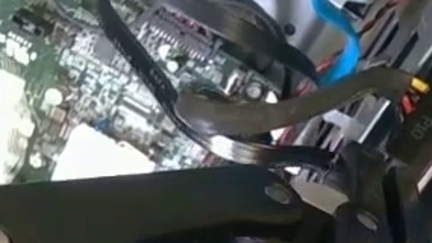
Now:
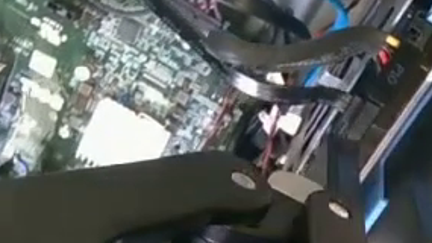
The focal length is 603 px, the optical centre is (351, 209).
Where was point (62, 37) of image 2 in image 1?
[31, 55]
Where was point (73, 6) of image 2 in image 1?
[42, 21]
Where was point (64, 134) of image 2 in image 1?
[36, 163]
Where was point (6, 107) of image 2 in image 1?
out of view
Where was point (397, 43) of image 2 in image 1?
[425, 87]
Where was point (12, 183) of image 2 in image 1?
on the gripper
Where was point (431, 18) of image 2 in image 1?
out of view
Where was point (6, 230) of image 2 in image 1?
on the gripper
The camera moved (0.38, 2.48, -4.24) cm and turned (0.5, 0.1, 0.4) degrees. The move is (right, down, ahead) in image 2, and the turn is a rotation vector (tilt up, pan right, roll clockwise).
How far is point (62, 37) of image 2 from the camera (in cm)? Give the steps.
Match in image 1: (31, 55)
Lens distortion: small
Without the rotation = (31, 55) rotated by (-0.5, -0.1, -0.4) degrees = (29, 63)
Disparity in x = 29 - 62 = -33 px
Pixels from centre = 29 - 351 = -322 px
Depth = (focal length * move right - pixels from centre * move ahead) / disparity = (603 * 0.38 - (-322) * (-4.24)) / (-33) = (229.14 - 1365.28) / (-33) = -1136.14 / (-33) = 34.4 cm
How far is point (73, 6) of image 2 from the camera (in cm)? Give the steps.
Match in image 1: (42, 21)
Lens distortion: small
Without the rotation = (42, 21) rotated by (-0.5, -0.1, -0.4) degrees = (40, 29)
Disparity in x = 40 - 73 = -33 px
Pixels from centre = 40 - 351 = -311 px
Depth = (focal length * move right - pixels from centre * move ahead) / disparity = (603 * 0.38 - (-311) * (-4.24)) / (-33) = (229.14 - 1318.64) / (-33) = -1089.5 / (-33) = 33.0 cm
